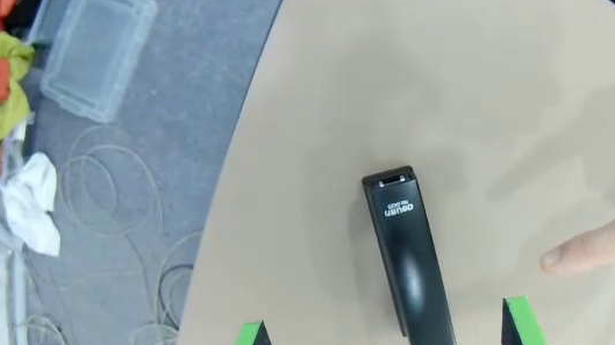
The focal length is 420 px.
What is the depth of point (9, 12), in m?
0.83
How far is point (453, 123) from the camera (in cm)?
25.9
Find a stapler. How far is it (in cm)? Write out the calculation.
Location: (408, 267)
Edges: (386, 272), (437, 259)
Apparent span = √((437 − 386)² + (272 − 259)²) = 53 px
Real span ≈ 3.0 cm
Distance from the camera = focal length × real span ÷ apparent span = 420 × 3.0 ÷ 53 = 23.8 cm
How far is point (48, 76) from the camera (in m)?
1.04
